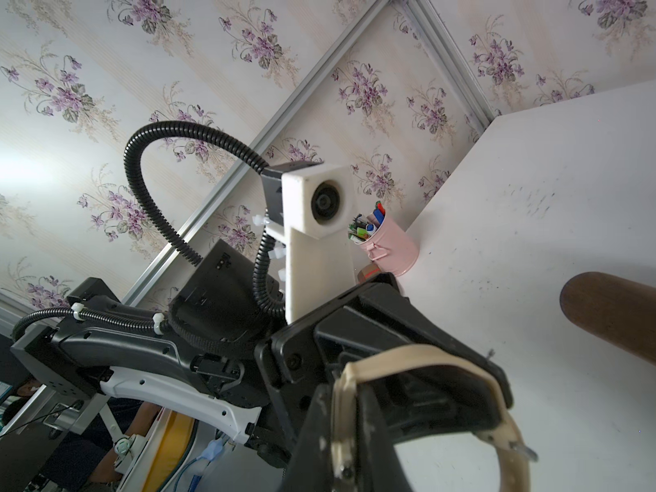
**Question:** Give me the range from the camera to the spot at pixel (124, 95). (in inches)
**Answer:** 22.0 in

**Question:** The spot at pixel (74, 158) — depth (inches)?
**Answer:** 21.9 in

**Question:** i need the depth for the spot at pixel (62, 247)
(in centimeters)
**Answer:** 58.2 cm

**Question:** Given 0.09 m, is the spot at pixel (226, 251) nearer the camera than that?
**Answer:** no

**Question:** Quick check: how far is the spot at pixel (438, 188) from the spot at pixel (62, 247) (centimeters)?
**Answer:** 88.1 cm

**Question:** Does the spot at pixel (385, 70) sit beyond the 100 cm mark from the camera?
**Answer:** no

